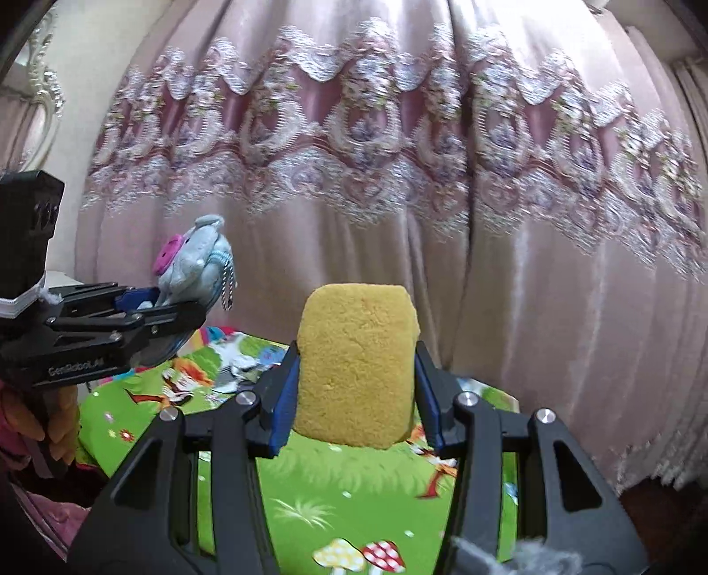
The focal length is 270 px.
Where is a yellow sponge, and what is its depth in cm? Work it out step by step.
Location: (356, 362)
Edges: (300, 361), (414, 369)
Size in pixels = √((414 - 300)² + (369 - 361)²) = 114 px
Actual size ≈ 4.3 cm
Distance = focal length · actual size / size in pixels = 270 · 4.3 / 114 = 10.2 cm
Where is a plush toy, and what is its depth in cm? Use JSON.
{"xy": [190, 265], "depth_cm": 13.7}
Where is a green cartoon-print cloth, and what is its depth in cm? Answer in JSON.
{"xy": [354, 495], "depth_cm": 32.4}
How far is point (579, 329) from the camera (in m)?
0.532
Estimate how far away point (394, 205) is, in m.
0.644
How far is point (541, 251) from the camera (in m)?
0.581
